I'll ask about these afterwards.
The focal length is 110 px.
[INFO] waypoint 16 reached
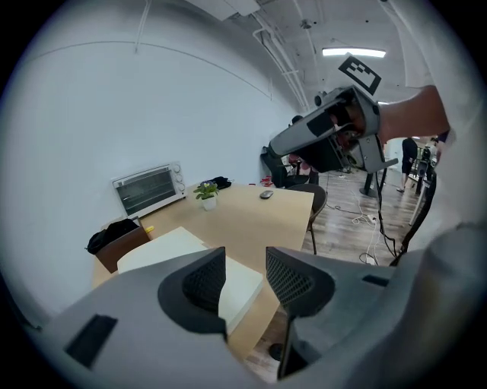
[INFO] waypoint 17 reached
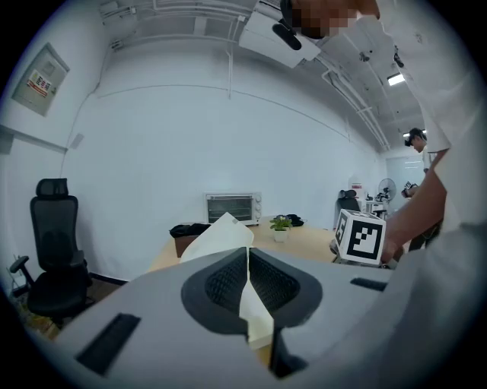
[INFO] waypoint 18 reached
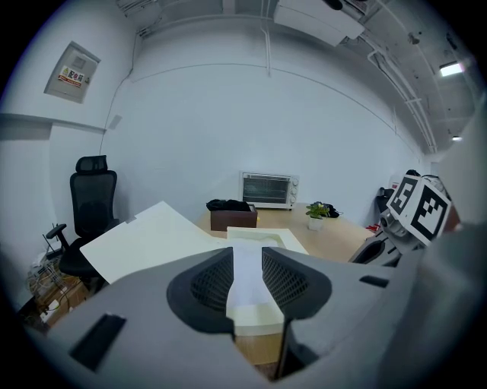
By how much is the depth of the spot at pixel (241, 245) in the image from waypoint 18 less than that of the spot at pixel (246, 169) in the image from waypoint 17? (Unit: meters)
0.7 meters
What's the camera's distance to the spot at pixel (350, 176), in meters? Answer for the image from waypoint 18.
1.1 meters
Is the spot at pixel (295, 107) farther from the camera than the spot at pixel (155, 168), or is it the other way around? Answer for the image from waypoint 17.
the spot at pixel (295, 107)
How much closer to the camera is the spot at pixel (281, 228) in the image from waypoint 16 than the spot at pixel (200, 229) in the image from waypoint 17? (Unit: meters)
0.1 meters
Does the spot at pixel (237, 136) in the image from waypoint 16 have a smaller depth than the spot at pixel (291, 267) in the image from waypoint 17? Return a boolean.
false
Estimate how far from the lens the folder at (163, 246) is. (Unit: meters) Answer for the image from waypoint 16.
0.3 meters
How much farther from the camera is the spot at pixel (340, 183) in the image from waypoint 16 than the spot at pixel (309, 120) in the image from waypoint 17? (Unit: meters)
1.1 meters
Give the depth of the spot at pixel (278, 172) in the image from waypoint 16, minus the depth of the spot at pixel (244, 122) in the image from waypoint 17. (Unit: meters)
0.9 meters
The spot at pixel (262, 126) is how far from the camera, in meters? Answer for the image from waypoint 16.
2.0 meters
